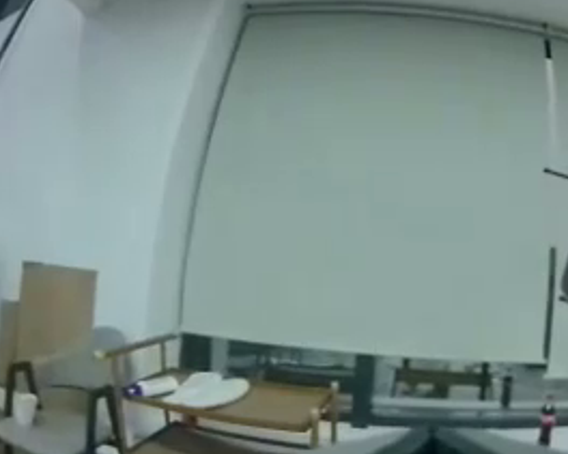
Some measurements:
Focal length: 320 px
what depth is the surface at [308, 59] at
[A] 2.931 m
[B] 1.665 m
[B] 1.665 m
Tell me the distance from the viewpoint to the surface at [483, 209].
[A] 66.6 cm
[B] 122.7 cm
[B] 122.7 cm
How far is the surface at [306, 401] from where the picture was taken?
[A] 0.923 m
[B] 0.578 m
[A] 0.923 m
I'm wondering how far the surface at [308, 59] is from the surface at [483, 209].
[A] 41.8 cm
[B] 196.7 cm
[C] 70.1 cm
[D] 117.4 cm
[D] 117.4 cm
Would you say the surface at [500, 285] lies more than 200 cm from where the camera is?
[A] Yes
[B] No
[B] No
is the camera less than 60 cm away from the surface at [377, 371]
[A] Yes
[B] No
[B] No
